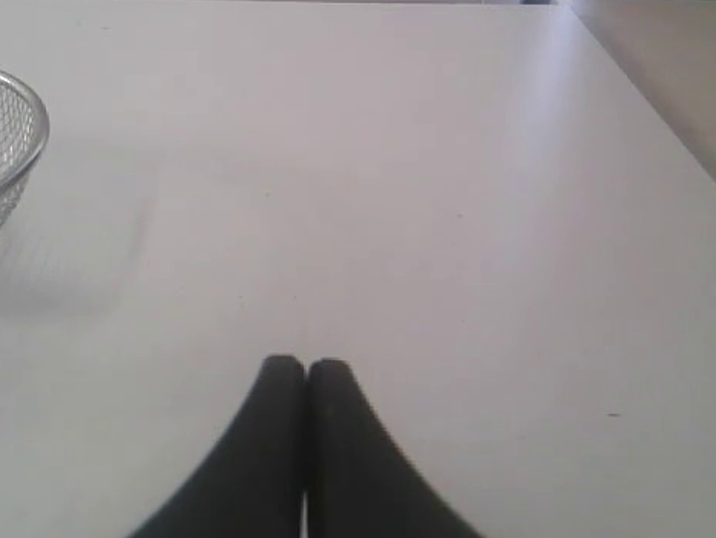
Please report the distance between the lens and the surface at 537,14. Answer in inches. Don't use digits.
twenty-six inches
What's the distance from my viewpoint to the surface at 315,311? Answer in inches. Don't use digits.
fourteen inches
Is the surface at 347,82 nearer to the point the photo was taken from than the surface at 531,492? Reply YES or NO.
NO
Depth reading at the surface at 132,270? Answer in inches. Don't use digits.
fifteen inches
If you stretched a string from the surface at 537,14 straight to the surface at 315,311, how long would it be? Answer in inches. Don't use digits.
seventeen inches
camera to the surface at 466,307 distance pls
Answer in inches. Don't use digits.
fourteen inches
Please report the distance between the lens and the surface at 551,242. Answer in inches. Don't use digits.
sixteen inches
